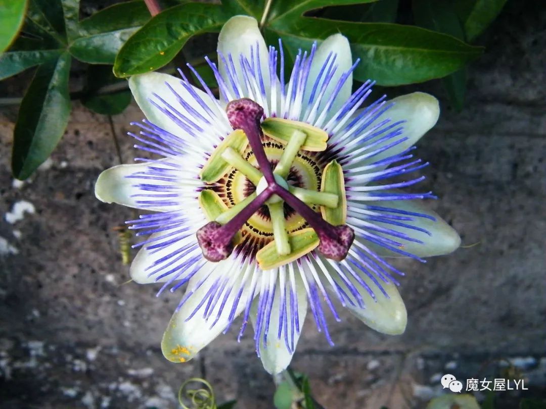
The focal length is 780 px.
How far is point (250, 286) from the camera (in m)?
0.174
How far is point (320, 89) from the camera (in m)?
0.168
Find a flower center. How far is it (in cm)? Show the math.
Position in the image: (267, 193)
Opposite edges: (236, 101), (292, 260)
Apparent span = √((292 - 236)² + (260 - 101)²) = 169 px
Actual span ≈ 3.6 cm
Distance from the camera = focal length · actual span / apparent span = 780 · 3.6 / 169 = 16.6 cm
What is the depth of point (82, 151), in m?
0.230
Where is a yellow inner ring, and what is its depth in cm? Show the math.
Position in the image: (243, 184)
Opposite edges: (227, 206), (314, 160)
Apparent span = √((314 - 227)² + (206 - 160)²) = 98 px
Actual span ≈ 2.2 cm
Distance from the camera = focal length · actual span / apparent span = 780 · 2.2 / 98 = 17.5 cm
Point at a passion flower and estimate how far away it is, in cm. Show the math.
Position in the image: (275, 193)
Opposite edges: (103, 171), (455, 232)
Apparent span = √((455 - 103)² + (232 - 171)²) = 357 px
Actual span ≈ 7.8 cm
Distance from the camera = focal length · actual span / apparent span = 780 · 7.8 / 357 = 17.0 cm
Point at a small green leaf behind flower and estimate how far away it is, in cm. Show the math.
Position in the image: (41, 117)
Opposite edges: (21, 178), (63, 53)
Apparent span = √((63 - 21)² + (178 - 53)²) = 132 px
Actual span ≈ 3.2 cm
Distance from the camera = focal length · actual span / apparent span = 780 · 3.2 / 132 = 18.9 cm
